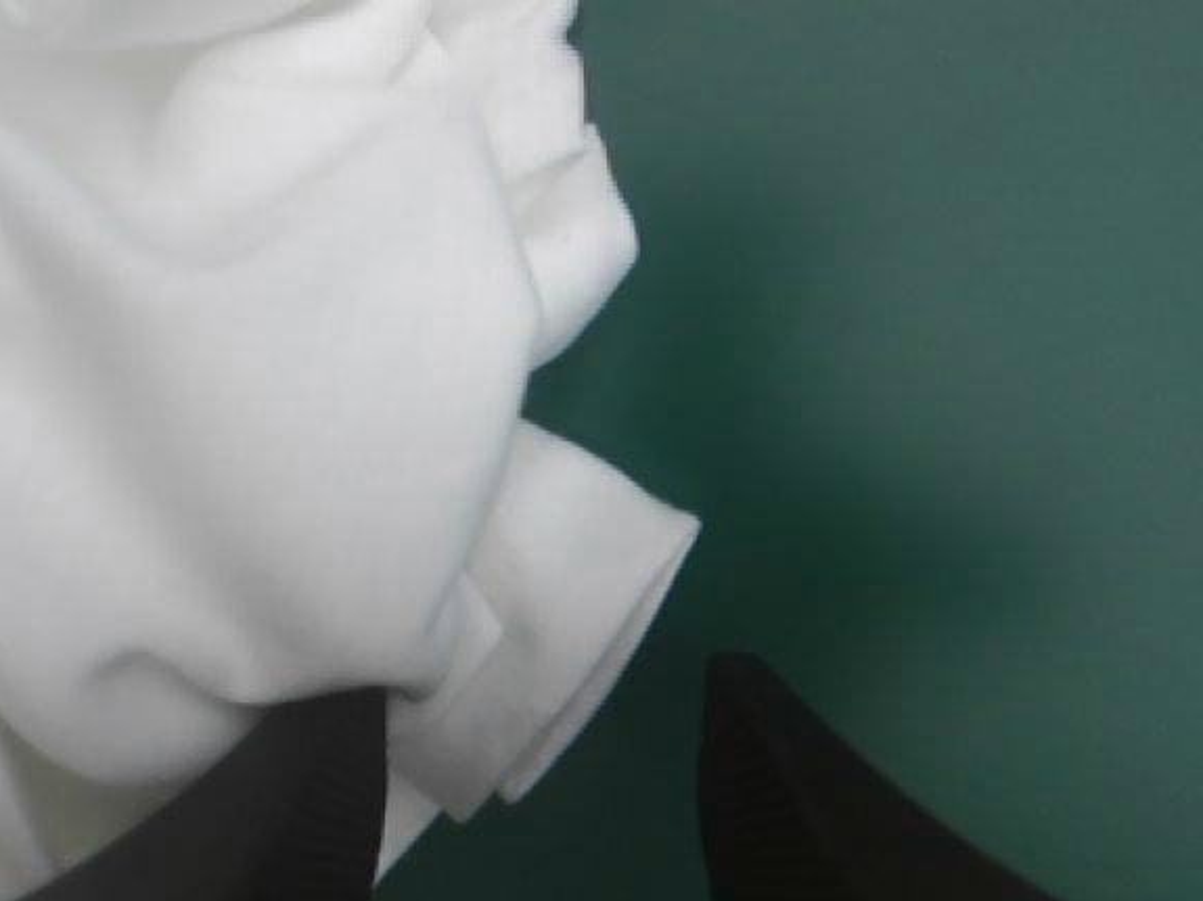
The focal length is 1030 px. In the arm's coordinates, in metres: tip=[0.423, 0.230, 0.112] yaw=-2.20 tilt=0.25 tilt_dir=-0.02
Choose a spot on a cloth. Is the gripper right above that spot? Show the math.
Cloth: at (224, 272)
Going straight down, the gripper lands at: (548, 708)
Gap right in the image ≈ -0.030 m
Gap up in the image ≈ 0.052 m
Image right, in the arm's axes = (cos(yaw), sin(yaw)) = (cos(-2.20), sin(-2.20)) = (-0.589, -0.808)
Image up, in the arm's axes = (-sin(yaw), cos(yaw)) = (0.808, -0.589)
Move = gap right * image right + gap up * image up = -0.030 * (-0.589, -0.808) + 0.052 * (0.808, -0.589) = (0.060, -0.006) m
New position = tip + move = (0.423, 0.230) + (0.060, -0.006) = (0.483, 0.224) m
Length of the move = sqrt(0.060^2 + (-0.006)^2) = 0.060 m
Lined up (within 0.02 m)? 0.060 >= 0.02, so no
